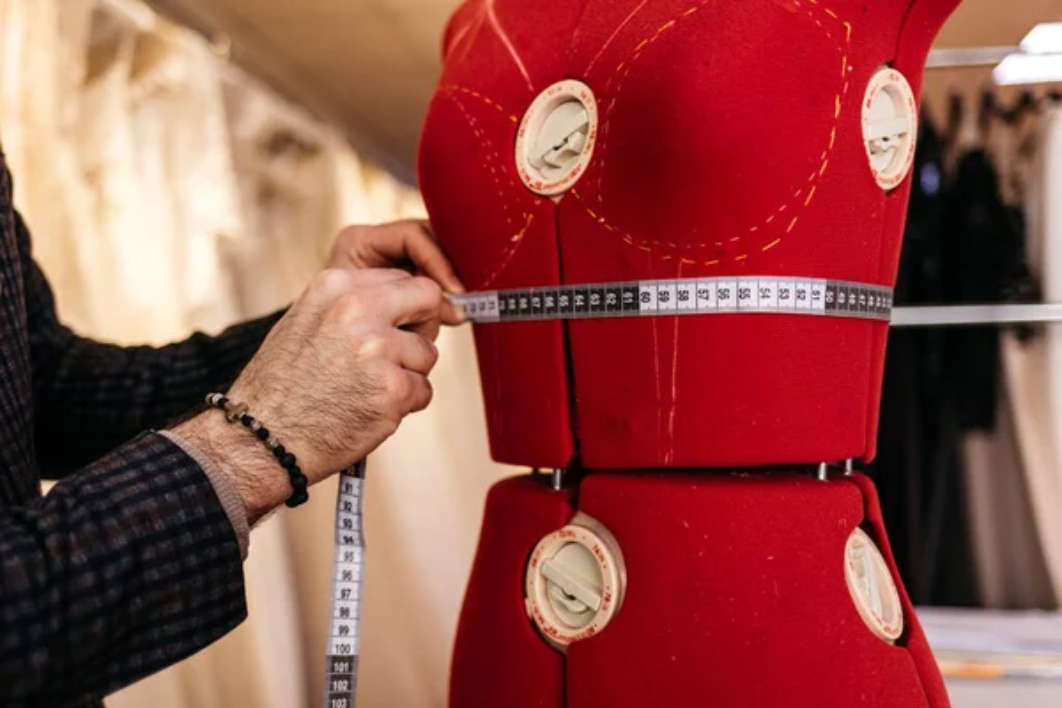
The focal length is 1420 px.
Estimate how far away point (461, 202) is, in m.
0.78
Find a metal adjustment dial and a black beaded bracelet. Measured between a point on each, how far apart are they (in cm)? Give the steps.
Metal adjustment dial: pixel (574, 581), depth ≈ 72.5 cm
Black beaded bracelet: pixel (269, 443), depth ≈ 70.7 cm
Difference in the image plane ≈ 16.8 cm
Depth difference = 72.5 − 70.7 = 1.8 cm
Straight-line distance = √(difference in the image plane² + depth difference²) = √(16.8² + 1.8²) = 16.9 cm
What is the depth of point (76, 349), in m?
0.96
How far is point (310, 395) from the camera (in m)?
0.72
